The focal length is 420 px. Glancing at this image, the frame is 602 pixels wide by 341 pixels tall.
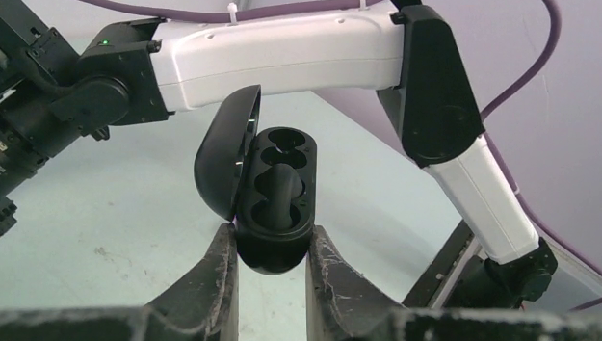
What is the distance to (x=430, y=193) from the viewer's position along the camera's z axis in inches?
30.74

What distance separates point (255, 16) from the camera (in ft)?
1.011

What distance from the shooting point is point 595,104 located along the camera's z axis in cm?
69.2

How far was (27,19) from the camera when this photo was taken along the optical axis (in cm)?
29.6

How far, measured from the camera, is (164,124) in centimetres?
63.1

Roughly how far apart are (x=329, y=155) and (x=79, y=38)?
49.9 cm

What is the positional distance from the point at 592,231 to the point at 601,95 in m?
0.241

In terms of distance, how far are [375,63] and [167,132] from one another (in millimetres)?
409

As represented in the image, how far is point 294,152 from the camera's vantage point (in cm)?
14.7

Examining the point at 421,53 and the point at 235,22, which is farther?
the point at 235,22

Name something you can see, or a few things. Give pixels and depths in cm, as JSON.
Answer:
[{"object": "open charging case", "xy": [274, 193], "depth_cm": 12.2}]

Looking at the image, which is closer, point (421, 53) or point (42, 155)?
point (421, 53)

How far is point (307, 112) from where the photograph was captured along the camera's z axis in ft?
2.761

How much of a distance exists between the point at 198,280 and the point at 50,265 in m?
0.377

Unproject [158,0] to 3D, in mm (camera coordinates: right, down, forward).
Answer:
(-289, -344, 835)

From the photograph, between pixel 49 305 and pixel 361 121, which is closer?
pixel 49 305

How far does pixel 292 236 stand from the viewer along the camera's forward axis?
0.116m

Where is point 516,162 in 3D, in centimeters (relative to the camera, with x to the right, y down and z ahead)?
(40.2, -1.5, 78.5)
